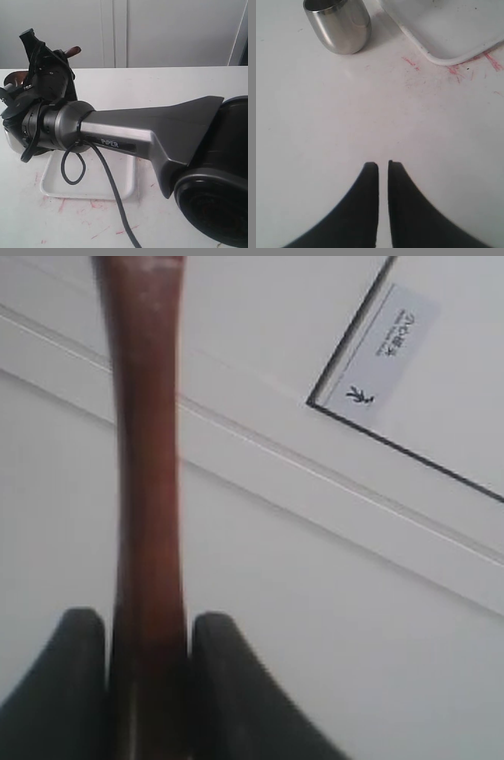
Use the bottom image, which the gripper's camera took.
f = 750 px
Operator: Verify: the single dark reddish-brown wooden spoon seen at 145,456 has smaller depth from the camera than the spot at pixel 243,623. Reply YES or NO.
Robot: YES
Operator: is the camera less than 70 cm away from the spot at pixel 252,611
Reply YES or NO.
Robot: NO
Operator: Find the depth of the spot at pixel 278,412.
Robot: 87.8 cm
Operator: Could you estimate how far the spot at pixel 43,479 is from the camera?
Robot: 88.9 cm
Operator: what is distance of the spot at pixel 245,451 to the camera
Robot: 88.7 cm
